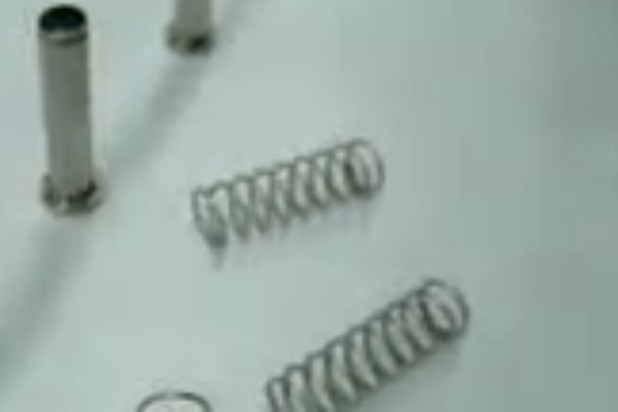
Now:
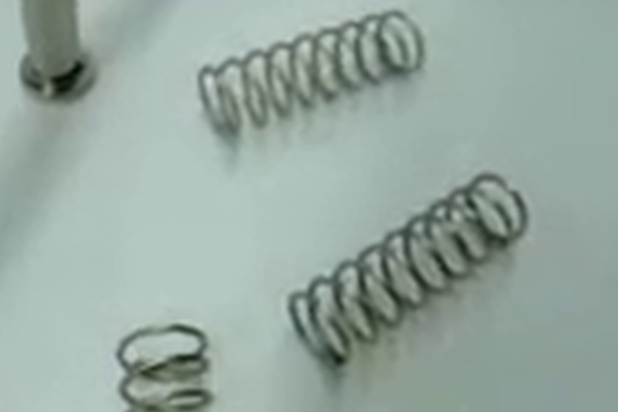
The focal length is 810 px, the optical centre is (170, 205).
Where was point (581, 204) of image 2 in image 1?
[520, 301]
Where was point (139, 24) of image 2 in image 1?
[143, 147]
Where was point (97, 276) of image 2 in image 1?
[106, 363]
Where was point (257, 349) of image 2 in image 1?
out of view
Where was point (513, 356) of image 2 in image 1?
out of view
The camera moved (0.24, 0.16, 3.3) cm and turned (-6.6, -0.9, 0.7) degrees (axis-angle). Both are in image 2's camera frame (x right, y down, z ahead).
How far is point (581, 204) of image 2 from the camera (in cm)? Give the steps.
Same point in image 1: (520, 301)
Lens distortion: too large to triangulate
Depth ≈ 17.1 cm
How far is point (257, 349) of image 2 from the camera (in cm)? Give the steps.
Same point in image 1: out of view, so can't triangulate
Depth ≈ 15.1 cm
